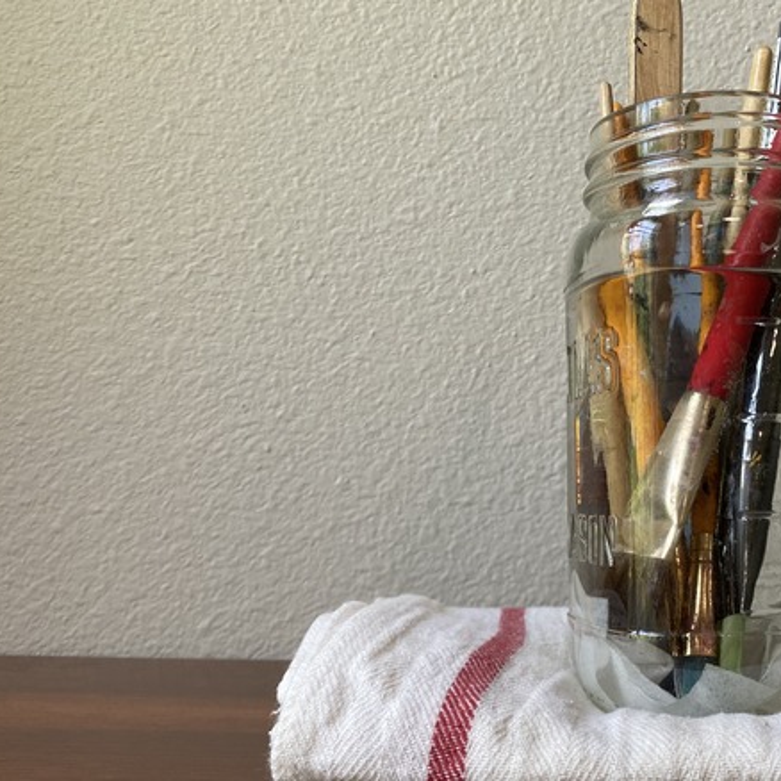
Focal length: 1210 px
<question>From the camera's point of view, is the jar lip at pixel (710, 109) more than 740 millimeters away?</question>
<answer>no</answer>
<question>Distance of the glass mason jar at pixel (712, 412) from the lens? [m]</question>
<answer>I'd estimate 0.325 meters.</answer>
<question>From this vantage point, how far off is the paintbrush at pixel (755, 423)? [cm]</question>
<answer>It's 33.0 centimeters away.</answer>
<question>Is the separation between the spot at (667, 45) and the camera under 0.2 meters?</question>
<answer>no</answer>
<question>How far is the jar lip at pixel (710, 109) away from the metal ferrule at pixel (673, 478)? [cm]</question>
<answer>~10.3 centimeters</answer>
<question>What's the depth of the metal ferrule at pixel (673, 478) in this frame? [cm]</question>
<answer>Maybe 32.4 centimeters.</answer>
